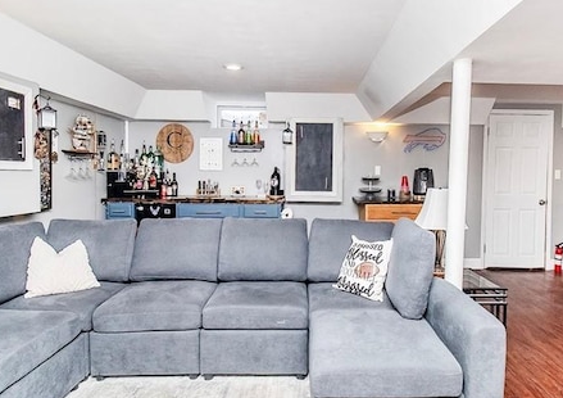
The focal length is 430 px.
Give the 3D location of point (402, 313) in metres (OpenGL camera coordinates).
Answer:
(0.70, -0.67, -2.45)

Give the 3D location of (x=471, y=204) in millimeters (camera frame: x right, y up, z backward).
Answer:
(2620, -81, -5757)

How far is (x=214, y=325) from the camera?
273 cm

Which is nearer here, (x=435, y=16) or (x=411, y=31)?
(x=435, y=16)

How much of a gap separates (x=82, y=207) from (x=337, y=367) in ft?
13.3

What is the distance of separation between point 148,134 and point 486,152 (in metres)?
4.67

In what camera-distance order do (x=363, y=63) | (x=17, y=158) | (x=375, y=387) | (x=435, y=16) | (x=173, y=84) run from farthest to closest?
(x=173, y=84), (x=363, y=63), (x=17, y=158), (x=435, y=16), (x=375, y=387)

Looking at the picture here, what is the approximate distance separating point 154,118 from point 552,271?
18.9ft

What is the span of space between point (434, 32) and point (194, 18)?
1662 millimetres

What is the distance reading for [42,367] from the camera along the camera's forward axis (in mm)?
2351

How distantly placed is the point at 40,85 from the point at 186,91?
2258mm

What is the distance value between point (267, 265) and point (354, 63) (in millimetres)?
2181

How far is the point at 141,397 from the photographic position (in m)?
2.56

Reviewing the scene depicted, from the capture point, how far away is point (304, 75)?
4740mm

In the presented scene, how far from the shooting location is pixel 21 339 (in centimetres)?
227

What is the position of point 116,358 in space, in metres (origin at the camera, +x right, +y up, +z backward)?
(-1.02, -0.99, -2.77)

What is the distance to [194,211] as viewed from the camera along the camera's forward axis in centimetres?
561

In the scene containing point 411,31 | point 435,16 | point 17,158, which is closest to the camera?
point 435,16

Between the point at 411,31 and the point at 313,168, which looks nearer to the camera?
the point at 411,31

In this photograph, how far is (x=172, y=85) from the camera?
5568 mm

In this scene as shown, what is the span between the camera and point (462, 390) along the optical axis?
186 centimetres

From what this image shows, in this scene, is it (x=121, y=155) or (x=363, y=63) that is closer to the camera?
(x=363, y=63)

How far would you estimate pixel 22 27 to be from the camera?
135 inches
